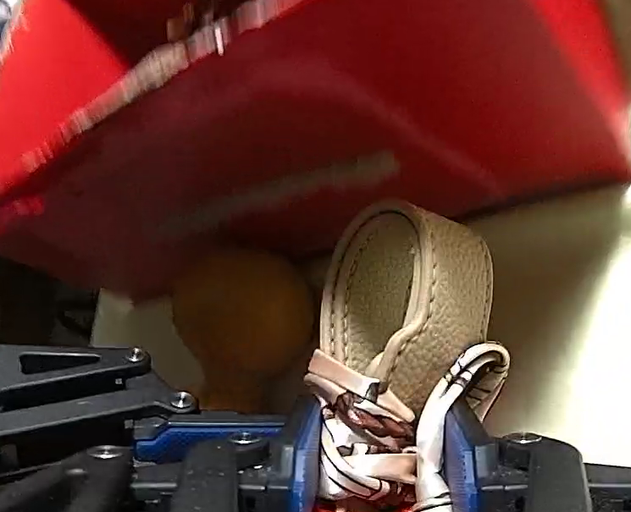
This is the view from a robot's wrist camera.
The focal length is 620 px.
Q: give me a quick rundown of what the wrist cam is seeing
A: The gripper's blue-tipped jaws are closed around a patterned fabric strip, next to a beige strap loop with stitched edges. A big red box-like object fills the top of the view, with a round orange-brown object in the shadow below it. The surface underneath is pale, with a bright glare on the right.
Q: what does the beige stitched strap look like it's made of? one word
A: Leather
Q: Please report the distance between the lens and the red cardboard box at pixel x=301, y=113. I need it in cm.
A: ~18.7 centimetres.
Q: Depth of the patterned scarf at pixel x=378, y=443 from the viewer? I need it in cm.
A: ~12.7 centimetres.
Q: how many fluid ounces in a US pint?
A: There are 16 US fluid ounces in a US pint.
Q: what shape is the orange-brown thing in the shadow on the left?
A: It looks roughly round, like a ball.
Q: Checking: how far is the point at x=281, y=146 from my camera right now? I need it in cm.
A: ~20.5 centimetres.
